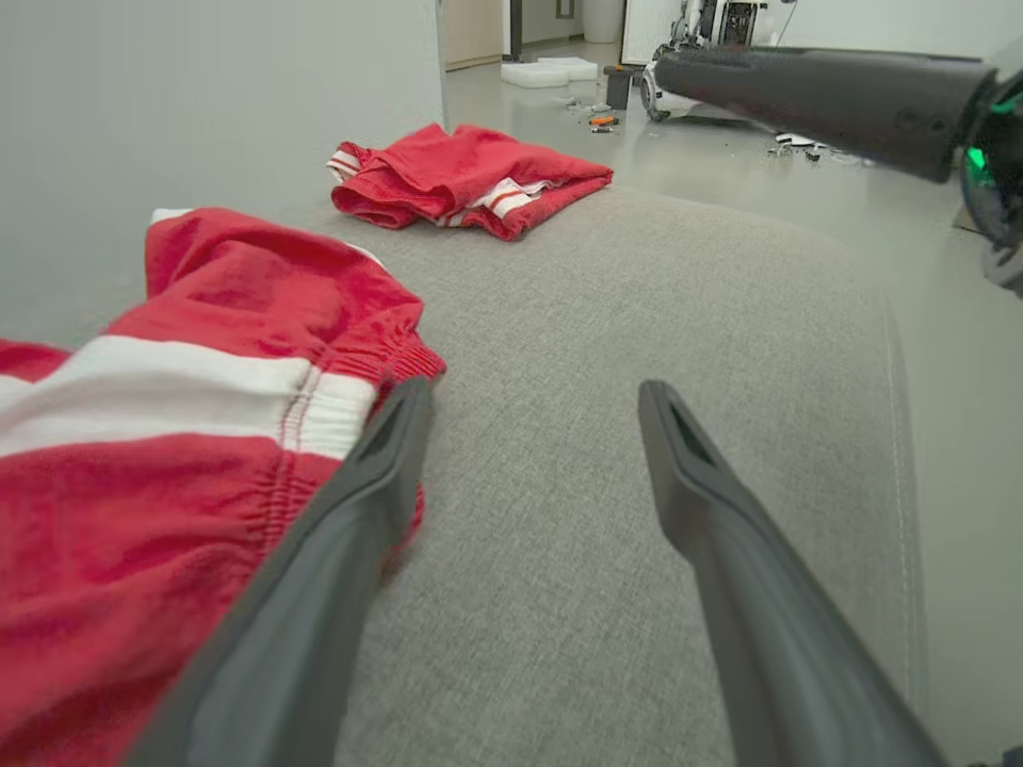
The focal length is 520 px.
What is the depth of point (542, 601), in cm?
15.8
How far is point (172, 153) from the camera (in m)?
0.624
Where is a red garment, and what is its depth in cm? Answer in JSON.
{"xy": [468, 179], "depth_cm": 36.4}
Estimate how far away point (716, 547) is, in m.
0.073
